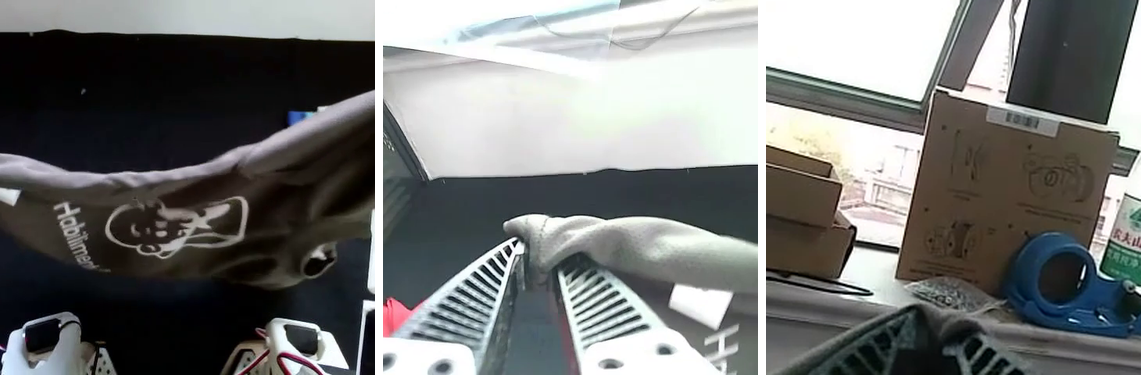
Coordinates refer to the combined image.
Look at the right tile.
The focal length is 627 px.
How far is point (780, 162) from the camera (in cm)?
64.5
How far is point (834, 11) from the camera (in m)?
0.876
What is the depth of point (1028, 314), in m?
0.630
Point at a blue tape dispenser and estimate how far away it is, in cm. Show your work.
Position in the image: (1076, 291)
Edge pixels: (1016, 254), (1122, 337)
Size in the image = sqrt((1122 - 1016)^2 + (337 - 254)^2) = 135 px
Real size: about 13.7 cm
Depth = focal length * real size / size in the image = 627 * 13.7 / 135 = 63.6 cm
